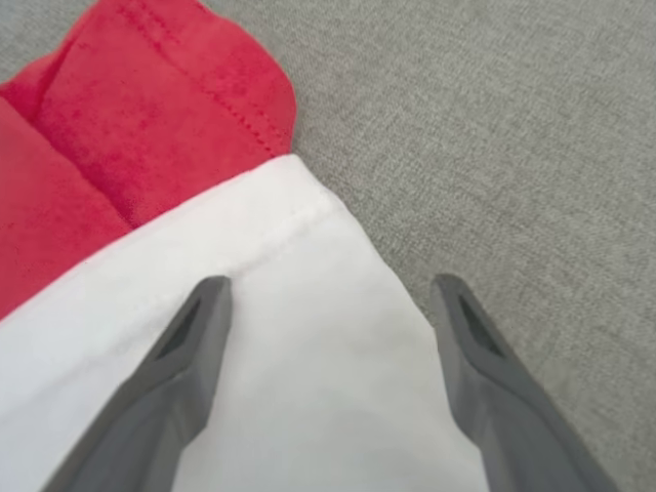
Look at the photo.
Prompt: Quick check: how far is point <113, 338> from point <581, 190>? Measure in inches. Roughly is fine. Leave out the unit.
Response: 4

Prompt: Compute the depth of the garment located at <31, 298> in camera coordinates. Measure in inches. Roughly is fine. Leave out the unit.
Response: 4

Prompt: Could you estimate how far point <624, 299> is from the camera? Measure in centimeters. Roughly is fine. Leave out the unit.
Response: 11

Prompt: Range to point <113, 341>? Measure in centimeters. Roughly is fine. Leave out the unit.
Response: 10

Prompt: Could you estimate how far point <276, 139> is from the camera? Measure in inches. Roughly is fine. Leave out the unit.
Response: 5

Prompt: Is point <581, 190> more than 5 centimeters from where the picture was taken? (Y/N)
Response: Y

